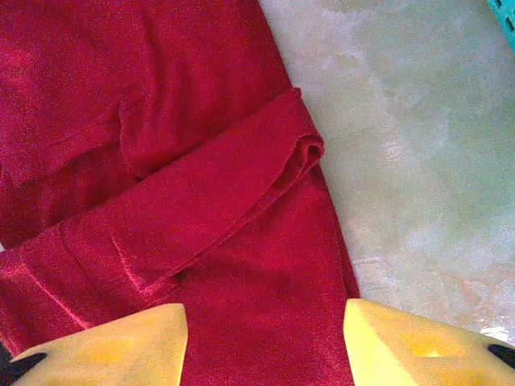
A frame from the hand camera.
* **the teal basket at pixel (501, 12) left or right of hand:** Right.
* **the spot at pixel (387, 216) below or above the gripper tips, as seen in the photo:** Above.
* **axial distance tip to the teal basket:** 8 cm.
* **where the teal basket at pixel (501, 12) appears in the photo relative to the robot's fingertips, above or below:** Above.
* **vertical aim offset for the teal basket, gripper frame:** 9 cm up.
